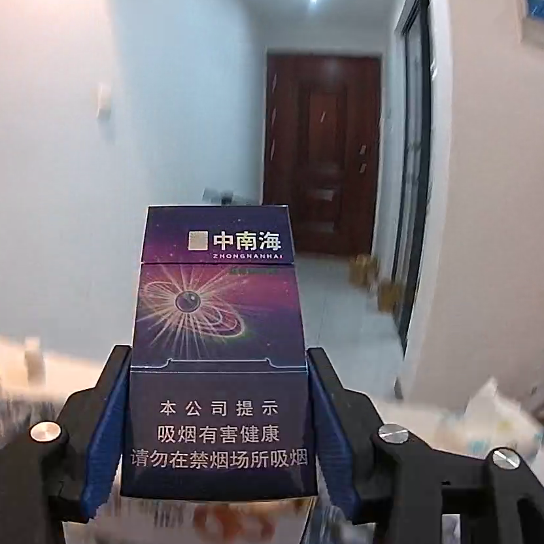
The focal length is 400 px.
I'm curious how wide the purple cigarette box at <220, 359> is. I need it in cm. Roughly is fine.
5 cm

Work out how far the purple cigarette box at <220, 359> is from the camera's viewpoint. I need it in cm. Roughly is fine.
10 cm

